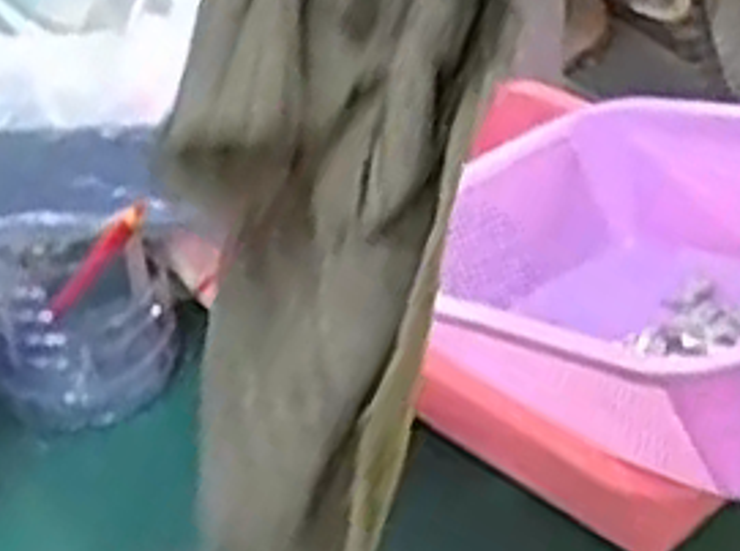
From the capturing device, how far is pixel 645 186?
33.00 inches

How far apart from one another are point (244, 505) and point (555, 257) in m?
0.397

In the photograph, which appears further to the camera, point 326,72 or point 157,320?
point 157,320

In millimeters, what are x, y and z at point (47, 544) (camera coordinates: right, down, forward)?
(-158, 132, 804)

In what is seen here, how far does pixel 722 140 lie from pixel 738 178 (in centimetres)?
2.1

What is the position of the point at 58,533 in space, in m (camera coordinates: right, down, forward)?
(-0.153, 0.127, 0.809)

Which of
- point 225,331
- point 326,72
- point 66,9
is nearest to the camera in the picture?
point 326,72

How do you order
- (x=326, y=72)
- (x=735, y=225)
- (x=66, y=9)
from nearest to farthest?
(x=326, y=72) → (x=735, y=225) → (x=66, y=9)

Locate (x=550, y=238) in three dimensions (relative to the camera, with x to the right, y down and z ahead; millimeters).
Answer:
(99, -20, 870)

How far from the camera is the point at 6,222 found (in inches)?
29.07

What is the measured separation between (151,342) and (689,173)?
0.970 ft

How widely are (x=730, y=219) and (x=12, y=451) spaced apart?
38.0 centimetres

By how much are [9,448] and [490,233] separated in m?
0.277

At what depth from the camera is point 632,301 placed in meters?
0.859

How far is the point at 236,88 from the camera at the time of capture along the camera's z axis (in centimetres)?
46.6

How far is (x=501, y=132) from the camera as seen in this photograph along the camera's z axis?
2.944 feet

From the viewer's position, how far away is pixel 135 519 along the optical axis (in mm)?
835

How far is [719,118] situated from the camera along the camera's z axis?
2.616 feet

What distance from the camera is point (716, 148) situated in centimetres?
80.1

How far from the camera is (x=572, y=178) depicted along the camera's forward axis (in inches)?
33.63

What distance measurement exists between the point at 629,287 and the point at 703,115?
0.108m

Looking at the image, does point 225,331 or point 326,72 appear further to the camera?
point 225,331
